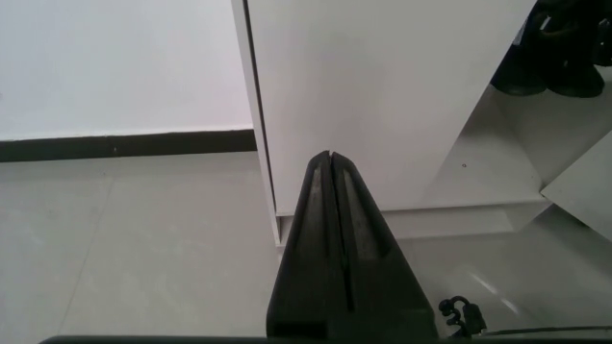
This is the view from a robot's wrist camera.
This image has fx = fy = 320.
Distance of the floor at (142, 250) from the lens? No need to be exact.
The estimated depth of the floor at (142, 250) from the camera is 52 cm.
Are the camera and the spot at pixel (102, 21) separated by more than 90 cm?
No
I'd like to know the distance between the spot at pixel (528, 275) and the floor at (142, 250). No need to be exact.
The distance from the spot at pixel (528, 275) to the floor at (142, 250) is 65 cm.
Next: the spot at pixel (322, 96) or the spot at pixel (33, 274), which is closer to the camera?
Comparing the spot at pixel (322, 96) with the spot at pixel (33, 274), the nearer to the camera is the spot at pixel (322, 96).
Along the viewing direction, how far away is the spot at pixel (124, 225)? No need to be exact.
The spot at pixel (124, 225) lies at roughly 54 cm from the camera.
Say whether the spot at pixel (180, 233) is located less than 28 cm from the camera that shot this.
No
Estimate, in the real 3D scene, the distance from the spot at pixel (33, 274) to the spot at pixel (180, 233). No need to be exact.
distance from the spot at pixel (33, 274) to the spot at pixel (180, 233) is roughly 23 cm
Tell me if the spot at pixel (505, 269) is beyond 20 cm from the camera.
Yes
